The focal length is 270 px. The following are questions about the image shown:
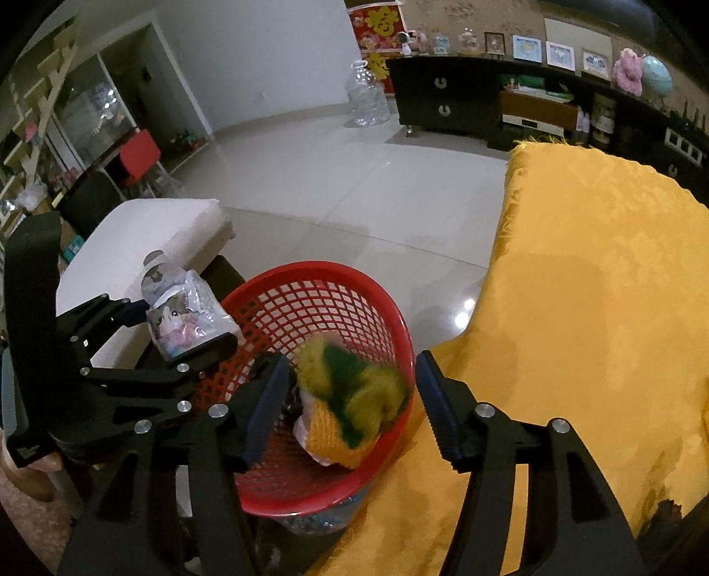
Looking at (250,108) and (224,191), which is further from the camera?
(250,108)

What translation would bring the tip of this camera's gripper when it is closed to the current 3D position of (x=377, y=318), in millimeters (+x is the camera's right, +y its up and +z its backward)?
(18, 16, -81)

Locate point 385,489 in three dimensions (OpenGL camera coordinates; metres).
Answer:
(0.020, -0.119, -0.132)

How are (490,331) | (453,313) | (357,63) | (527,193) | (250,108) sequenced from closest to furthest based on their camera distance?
(490,331)
(527,193)
(453,313)
(357,63)
(250,108)

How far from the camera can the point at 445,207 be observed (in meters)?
0.840

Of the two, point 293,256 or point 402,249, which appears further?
point 293,256

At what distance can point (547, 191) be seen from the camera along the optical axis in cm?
23.8

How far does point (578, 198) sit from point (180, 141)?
4.306 metres

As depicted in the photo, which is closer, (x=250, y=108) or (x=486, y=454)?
(x=486, y=454)

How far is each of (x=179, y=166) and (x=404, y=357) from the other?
3.454m

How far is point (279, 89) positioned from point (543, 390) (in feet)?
8.403

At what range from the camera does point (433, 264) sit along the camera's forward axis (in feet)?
2.360

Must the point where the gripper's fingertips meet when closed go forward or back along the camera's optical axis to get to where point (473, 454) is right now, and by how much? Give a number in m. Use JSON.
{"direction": "back", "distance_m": 0.071}

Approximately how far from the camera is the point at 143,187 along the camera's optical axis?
1.795 metres

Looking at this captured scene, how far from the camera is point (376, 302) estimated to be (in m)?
0.198

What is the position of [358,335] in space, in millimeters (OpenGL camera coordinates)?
(6, -42, -258)

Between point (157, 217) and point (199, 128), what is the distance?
11.290 feet

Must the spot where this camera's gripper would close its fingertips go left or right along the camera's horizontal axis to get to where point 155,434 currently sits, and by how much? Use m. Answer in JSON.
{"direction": "left", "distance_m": 0.058}

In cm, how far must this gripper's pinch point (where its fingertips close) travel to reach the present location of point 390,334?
6.2

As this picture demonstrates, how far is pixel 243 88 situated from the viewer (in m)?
1.934

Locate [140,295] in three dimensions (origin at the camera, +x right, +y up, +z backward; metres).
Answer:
(-0.313, -0.005, -0.315)

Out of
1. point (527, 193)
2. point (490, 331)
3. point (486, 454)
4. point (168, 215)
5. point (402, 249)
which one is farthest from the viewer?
point (402, 249)

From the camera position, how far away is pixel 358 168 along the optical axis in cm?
113.9

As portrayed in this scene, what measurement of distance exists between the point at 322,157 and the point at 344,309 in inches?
50.55

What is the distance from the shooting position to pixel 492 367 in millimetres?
159

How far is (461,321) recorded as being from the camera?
601 millimetres

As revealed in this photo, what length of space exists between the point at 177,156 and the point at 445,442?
434.9cm
